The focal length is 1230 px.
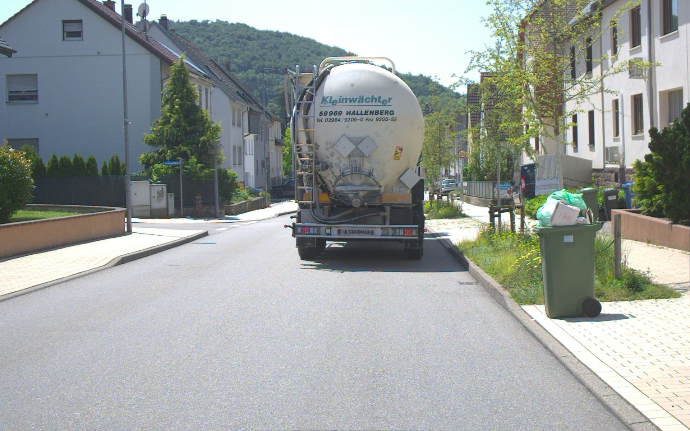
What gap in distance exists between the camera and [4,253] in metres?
22.5

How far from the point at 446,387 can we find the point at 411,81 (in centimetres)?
1354

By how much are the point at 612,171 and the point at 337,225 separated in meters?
26.2

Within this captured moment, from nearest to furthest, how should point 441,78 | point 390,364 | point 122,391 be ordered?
point 122,391 < point 390,364 < point 441,78

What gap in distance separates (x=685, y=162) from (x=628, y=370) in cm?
1441

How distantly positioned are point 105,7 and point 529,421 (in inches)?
2020

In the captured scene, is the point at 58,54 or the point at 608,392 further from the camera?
the point at 58,54

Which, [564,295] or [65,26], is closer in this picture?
[564,295]

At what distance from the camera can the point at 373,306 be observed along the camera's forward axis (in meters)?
15.5

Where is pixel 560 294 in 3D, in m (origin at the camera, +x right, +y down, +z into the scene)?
(2.39, 0.90, 13.49)

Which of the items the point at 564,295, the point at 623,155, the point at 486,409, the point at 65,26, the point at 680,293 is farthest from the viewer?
the point at 65,26

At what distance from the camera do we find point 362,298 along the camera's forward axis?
1655 cm

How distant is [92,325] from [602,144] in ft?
120

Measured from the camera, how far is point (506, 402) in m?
8.78

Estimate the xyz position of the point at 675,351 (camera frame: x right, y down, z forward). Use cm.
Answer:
(292, 122, 1082)

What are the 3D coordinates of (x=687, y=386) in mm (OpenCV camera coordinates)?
(2546, 1289, 9099)

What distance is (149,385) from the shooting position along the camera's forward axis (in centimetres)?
940

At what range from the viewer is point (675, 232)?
24222mm

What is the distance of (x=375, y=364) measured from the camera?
10562 mm

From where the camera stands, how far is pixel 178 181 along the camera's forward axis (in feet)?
167

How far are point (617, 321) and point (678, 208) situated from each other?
37.1 ft

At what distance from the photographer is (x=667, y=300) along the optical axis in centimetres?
1487

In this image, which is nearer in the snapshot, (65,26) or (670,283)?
(670,283)
